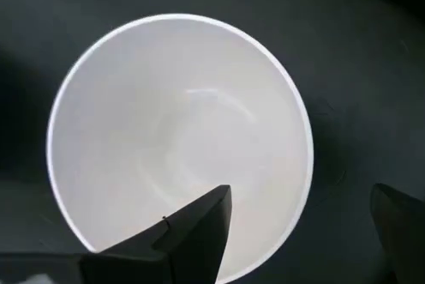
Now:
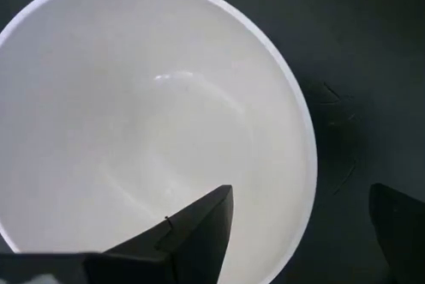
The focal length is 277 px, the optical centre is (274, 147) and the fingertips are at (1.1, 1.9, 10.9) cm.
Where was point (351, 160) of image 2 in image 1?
[345, 164]
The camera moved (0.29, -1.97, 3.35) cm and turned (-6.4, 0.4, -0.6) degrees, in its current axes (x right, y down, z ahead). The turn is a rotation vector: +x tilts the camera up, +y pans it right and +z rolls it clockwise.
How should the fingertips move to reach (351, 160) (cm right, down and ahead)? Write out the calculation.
Match in image 1: (345, 164)
Lens distortion: small
With the camera's turn undone = (345, 164) rotated by (6.4, -0.4, 0.6) degrees = (343, 134)
Disparity in y = 134 - 160 = -26 px
Pixels from centre = 134 - 147 = -13 px
Depth = (focal length * move down - pixels from centre * move ahead) / disparity = (277 * (-1.97) - (-13) * 3.35) / (-26) = (-545.69 - (-43.55)) / (-26) = -502.14 / (-26) = 19.3 cm
Right of the camera = (x - centre x) * depth / focal length = (351 - 274) * 19.3 / 277 = 5.4 cm
Down from the camera = (y - centre y) * depth / focal length = (160 - 147) * 19.3 / 277 = 0.9 cm
From the fingertips = (right, down, depth) - fingertips = (5.4, 0.9, 19.3) - (1.1, 1.9, 10.9) = (4.3, -1.0, 8.4) cm
If I closed now, would that point be between the fingertips? no
